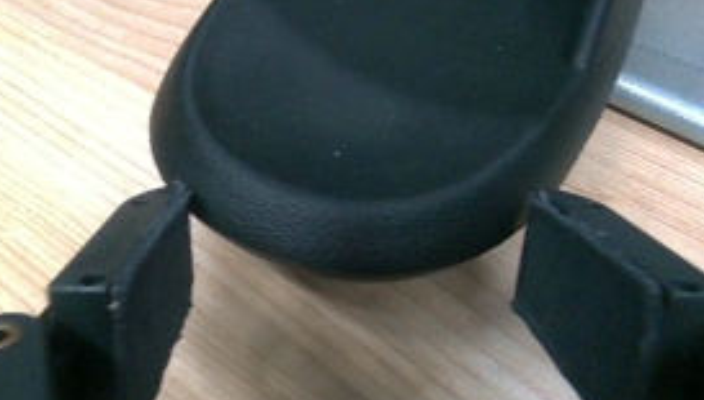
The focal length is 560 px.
1. What is the direct line distance between pixel 439,202 and pixel 6,169?
1. 123mm 2. 57mm
1
2. What is the direct line distance between pixel 517,176 and pixel 37,99?
1. 141mm 2. 25mm 3. 79mm 4. 44mm
1
3. What is the direct line distance between pixel 112,9 and pixel 455,132?
1. 219mm 2. 141mm 3. 90mm 4. 58mm
2
4. Find the depth of pixel 37,99.
1. 345mm 2. 161mm
2
5. Depth-wise, which is further back, pixel 233,228 or pixel 112,9?
1. pixel 233,228 2. pixel 112,9
2
